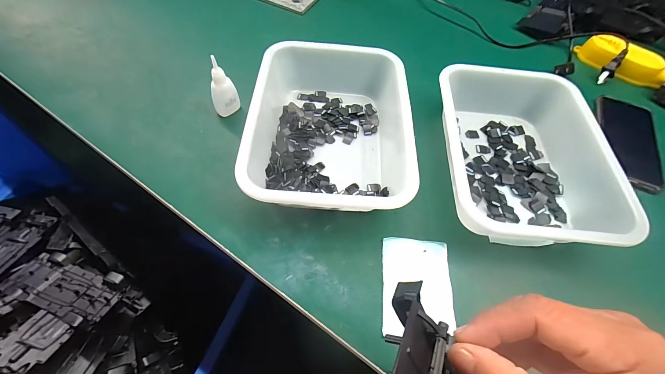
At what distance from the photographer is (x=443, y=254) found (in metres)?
0.321

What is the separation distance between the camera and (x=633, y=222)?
290 millimetres

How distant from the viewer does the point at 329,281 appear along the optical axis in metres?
0.302

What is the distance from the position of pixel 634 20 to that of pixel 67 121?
0.979m

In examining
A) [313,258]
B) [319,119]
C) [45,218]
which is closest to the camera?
[313,258]

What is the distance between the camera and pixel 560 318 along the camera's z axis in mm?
137

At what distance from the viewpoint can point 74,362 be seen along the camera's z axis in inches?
16.15

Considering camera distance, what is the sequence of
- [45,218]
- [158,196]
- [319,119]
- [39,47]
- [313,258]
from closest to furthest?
[313,258]
[158,196]
[319,119]
[39,47]
[45,218]

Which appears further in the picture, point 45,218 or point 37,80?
point 45,218

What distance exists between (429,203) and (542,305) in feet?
0.708

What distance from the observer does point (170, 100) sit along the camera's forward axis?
422 millimetres

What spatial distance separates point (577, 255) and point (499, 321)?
294mm

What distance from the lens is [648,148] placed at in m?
0.419

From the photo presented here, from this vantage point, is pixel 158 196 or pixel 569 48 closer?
pixel 158 196

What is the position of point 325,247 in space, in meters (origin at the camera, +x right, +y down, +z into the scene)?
(-0.007, 0.065, 0.320)

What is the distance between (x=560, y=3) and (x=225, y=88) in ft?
2.115

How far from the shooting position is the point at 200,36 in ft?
1.694

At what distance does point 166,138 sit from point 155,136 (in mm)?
14

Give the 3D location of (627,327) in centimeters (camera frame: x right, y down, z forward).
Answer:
(13.3, 6.3, 13.3)

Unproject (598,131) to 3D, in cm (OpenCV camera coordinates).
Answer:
(31.3, -6.5, 34.8)

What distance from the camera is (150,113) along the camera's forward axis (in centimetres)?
40.3

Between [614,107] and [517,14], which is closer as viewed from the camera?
[614,107]

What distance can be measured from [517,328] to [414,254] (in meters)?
0.179
